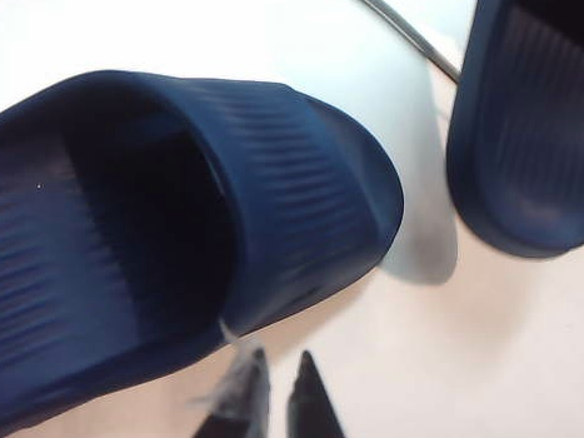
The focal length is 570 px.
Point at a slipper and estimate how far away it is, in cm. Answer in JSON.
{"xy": [129, 212], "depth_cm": 22.0}
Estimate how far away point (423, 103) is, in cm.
38.7
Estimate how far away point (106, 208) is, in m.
0.214
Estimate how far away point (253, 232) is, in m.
0.180
